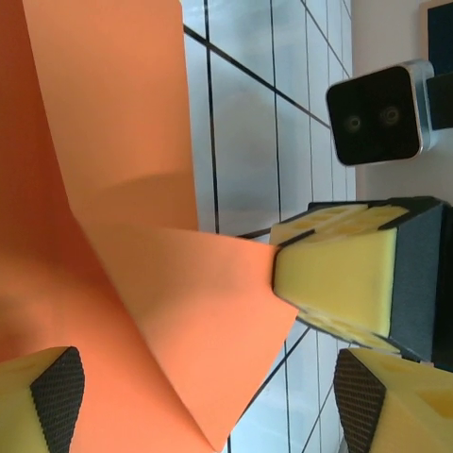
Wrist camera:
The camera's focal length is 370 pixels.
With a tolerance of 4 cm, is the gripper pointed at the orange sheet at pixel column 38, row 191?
no
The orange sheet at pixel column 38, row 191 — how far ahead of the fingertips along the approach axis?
approximately 2.6 cm
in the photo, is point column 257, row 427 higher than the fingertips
no
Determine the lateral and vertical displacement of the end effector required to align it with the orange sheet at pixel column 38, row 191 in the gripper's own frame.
left by 4.6 cm, up by 3.7 cm
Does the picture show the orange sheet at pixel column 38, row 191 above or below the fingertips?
above
